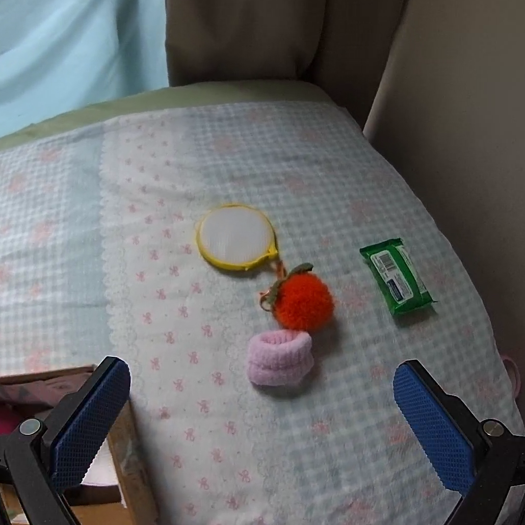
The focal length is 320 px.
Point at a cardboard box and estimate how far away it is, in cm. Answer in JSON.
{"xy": [108, 513], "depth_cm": 22.0}
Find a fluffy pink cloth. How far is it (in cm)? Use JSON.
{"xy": [278, 356], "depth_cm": 31.9}
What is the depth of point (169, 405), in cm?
33.0
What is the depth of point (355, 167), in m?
0.540
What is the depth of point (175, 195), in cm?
47.0
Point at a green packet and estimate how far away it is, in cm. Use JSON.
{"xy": [403, 289], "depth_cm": 39.3}
